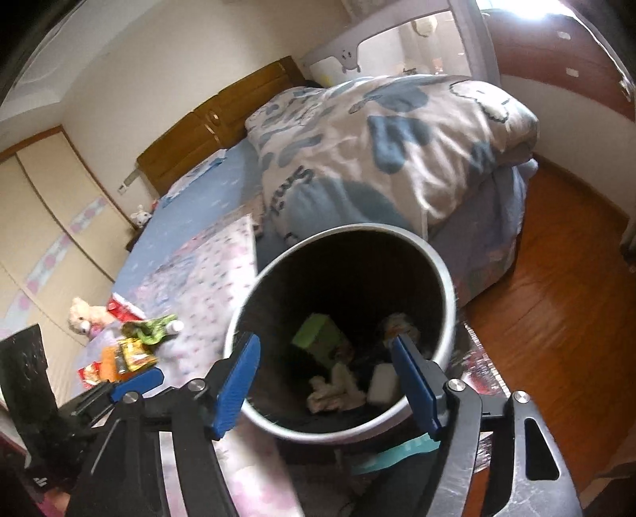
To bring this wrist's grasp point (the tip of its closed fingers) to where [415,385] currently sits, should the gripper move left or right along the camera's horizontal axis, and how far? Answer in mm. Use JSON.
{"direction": "right", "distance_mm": 34}

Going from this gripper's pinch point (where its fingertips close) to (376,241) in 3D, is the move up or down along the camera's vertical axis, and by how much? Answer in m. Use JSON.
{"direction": "up", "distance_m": 0.068}

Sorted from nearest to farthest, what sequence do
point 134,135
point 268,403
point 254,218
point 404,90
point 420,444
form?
1. point 268,403
2. point 420,444
3. point 404,90
4. point 254,218
5. point 134,135

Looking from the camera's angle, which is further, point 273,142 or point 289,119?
point 289,119

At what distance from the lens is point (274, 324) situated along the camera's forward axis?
277 millimetres

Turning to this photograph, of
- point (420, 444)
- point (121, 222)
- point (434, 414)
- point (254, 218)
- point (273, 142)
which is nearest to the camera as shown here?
point (434, 414)

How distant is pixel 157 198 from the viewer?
2.06 metres

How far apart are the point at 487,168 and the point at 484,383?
16.31 inches

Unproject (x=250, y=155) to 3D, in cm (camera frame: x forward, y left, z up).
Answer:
(130.7, 44.1, 70.9)

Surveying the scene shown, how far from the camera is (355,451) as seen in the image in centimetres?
15.7

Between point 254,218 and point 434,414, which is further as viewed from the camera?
point 254,218

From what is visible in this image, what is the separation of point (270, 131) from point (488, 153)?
102.3 cm

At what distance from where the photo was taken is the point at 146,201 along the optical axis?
202.9 cm

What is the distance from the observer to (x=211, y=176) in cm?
144.0

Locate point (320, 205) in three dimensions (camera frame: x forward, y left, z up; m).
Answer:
(0.384, 0.005, 0.108)

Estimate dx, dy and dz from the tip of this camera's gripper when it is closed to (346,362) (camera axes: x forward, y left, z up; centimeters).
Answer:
(18.9, -3.1, -8.5)

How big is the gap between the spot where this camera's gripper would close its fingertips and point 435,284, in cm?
9.9

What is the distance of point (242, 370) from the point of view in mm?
93

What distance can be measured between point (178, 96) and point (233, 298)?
2421 millimetres

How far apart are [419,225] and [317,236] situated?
0.15 meters

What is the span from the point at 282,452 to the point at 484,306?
0.79 m

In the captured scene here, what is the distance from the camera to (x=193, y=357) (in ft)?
0.81

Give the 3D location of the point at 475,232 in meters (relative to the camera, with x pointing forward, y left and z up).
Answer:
(0.459, -0.334, 0.090)

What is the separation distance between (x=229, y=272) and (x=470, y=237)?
1.572 ft

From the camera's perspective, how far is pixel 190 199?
1277mm

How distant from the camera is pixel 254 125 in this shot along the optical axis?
1602mm

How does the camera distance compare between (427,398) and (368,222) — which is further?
(368,222)
